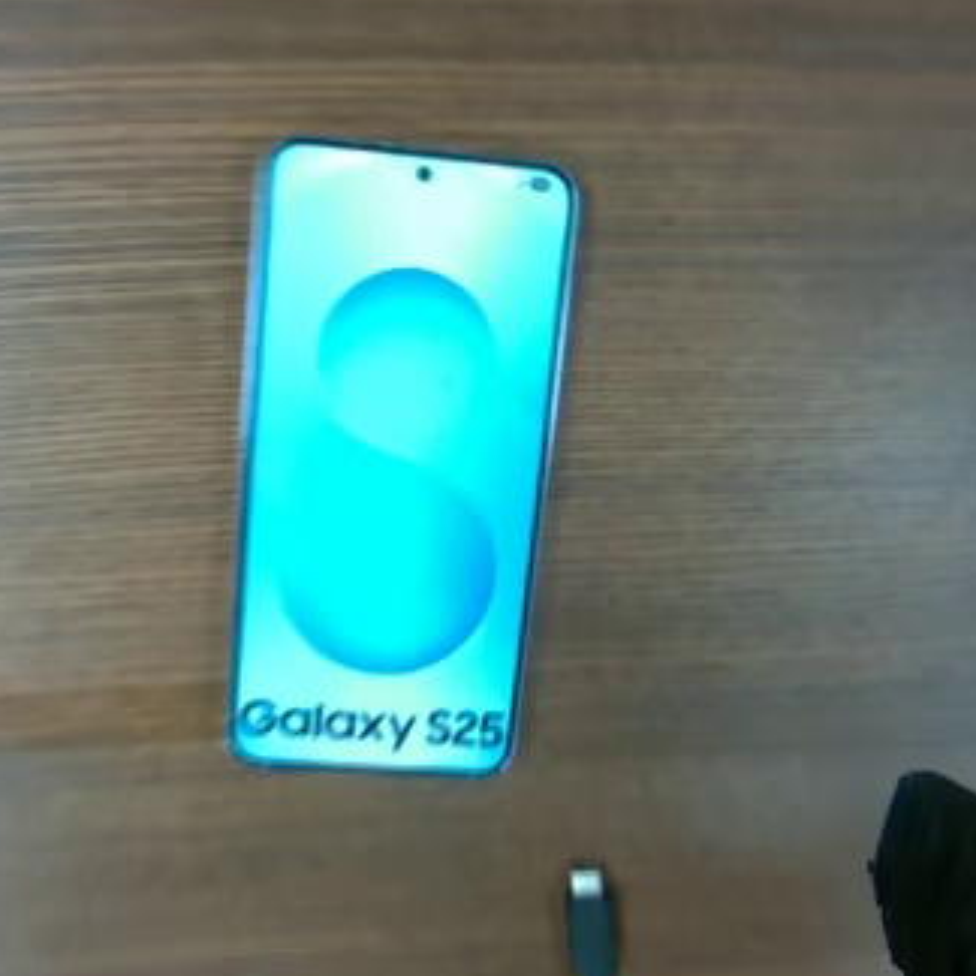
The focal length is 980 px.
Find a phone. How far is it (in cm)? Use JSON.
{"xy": [411, 257], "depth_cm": 21.8}
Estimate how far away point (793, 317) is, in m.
0.239
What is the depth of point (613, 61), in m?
0.224
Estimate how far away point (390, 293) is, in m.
0.220
